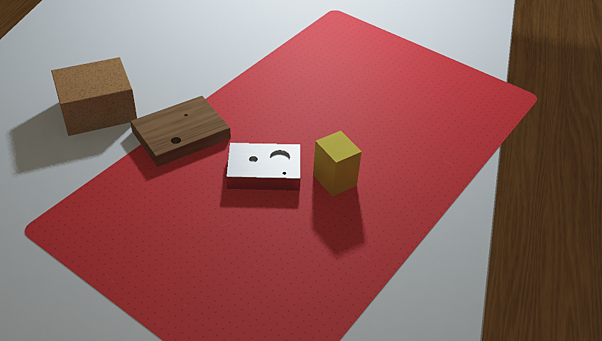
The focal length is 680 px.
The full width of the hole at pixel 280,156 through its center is 2.5cm.
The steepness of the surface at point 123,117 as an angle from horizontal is 90 deg.
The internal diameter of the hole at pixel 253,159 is 1.1cm.
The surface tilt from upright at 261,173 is 89 deg.
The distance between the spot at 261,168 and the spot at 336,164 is 9.6cm.
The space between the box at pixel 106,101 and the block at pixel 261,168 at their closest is 14.0cm.
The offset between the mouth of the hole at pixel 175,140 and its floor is 0.9cm.
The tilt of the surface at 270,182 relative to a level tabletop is 90 deg.
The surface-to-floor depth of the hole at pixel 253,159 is 0.4cm.
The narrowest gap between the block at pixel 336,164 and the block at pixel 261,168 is 1.6cm.
